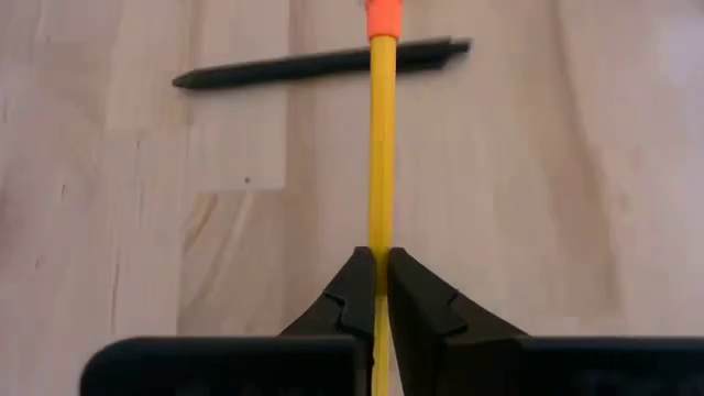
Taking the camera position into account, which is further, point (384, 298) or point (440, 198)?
point (440, 198)

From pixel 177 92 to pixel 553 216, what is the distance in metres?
0.19

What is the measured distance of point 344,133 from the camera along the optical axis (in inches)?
6.59

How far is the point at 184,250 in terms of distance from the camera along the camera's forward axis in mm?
157

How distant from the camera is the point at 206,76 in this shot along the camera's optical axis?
17.3 centimetres

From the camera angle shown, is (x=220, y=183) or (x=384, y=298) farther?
(x=220, y=183)

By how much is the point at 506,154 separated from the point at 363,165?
0.07 m

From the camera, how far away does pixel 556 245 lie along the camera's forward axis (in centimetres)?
15.0

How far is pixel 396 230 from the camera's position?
155 millimetres

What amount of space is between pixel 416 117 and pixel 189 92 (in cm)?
11.2

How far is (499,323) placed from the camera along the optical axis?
0.210 ft

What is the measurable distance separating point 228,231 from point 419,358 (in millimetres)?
110

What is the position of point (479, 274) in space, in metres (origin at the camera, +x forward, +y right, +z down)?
(0.149, 0.054, 0.031)

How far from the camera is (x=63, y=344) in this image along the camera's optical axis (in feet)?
0.49

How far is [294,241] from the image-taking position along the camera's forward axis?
15.6 cm

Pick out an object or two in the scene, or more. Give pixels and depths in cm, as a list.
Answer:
- black pen [319, 63]: 17.3 cm

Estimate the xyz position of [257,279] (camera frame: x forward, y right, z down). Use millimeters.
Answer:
(153, -39, 34)

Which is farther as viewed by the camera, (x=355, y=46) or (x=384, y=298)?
(x=355, y=46)
